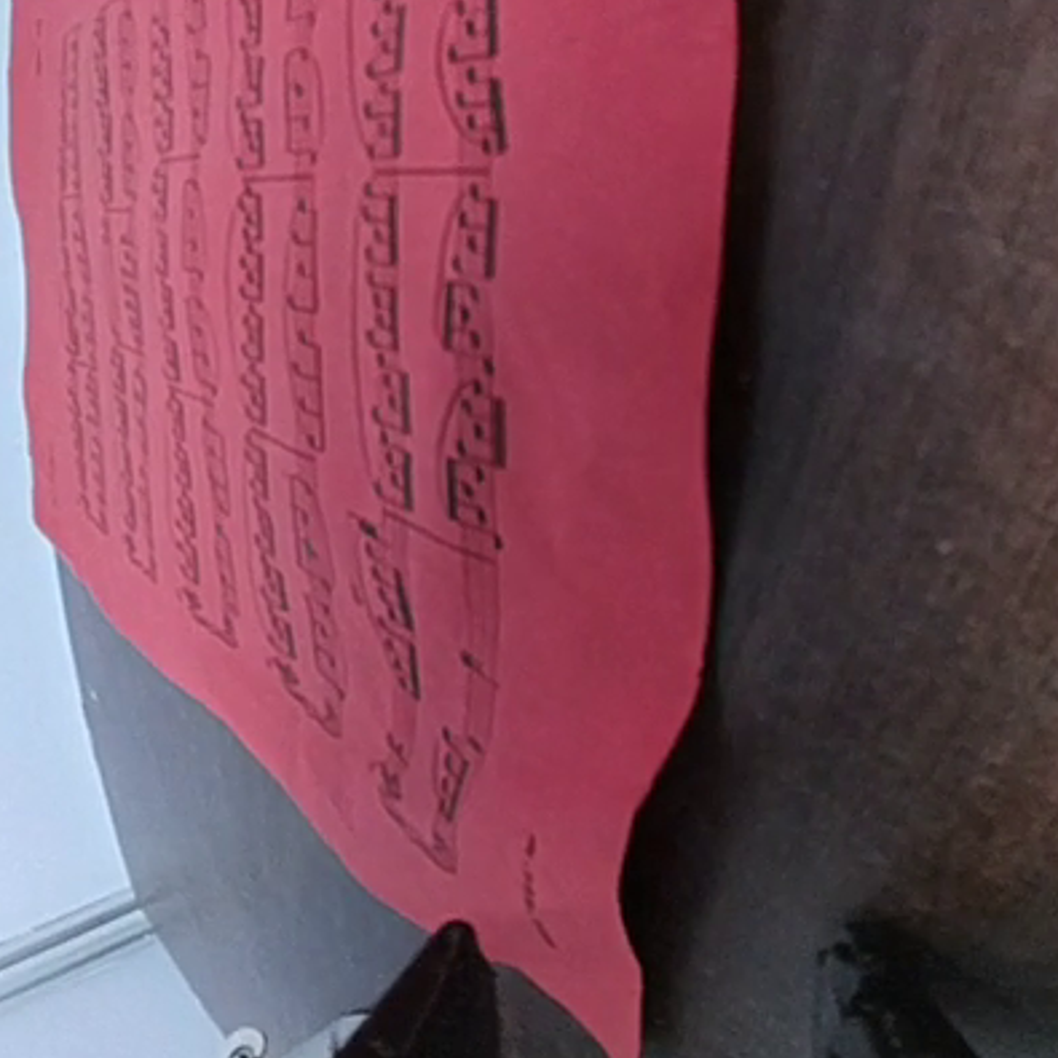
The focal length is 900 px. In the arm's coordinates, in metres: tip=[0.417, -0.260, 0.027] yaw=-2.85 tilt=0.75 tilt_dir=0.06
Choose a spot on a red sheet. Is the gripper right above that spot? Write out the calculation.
Red sheet: pixel (370, 105)
Where the gripper would land: (738, 905)
Gap right in the picture ≈ -0.062 m
Gap up in the picture ≈ 0.099 m
Picture right, in the arm's axes = (cos(yaw), sin(yaw)) = (cos(-2.85), sin(-2.85)) = (-0.958, -0.287)
Picture up, in the arm's axes = (-sin(yaw), cos(yaw)) = (0.287, -0.958)
Move = gap right · picture right + gap up · picture up = -0.062 · (-0.958, -0.287) + 0.099 · (0.287, -0.958) = (0.088, -0.077) m
Target = tip + move = (0.417, -0.260) + (0.088, -0.077) = (0.505, -0.337) m
Distance to move = √(0.088² + (-0.077)²) = 0.117 m
Lined up (within 0.02 m)? 0.117 ≥ 0.02, so no
